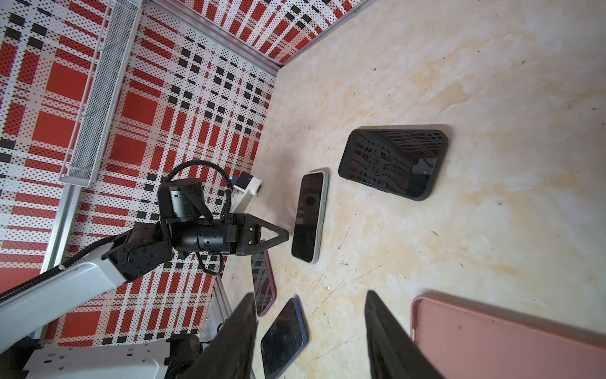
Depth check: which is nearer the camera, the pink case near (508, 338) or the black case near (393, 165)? the pink case
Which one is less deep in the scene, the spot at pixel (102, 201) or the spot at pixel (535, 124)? the spot at pixel (535, 124)
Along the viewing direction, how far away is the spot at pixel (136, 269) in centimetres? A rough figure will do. 34cm
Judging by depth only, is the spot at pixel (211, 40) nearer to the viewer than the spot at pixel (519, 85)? no
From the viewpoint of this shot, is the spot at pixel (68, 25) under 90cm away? yes
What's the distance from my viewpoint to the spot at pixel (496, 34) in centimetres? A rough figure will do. 21cm
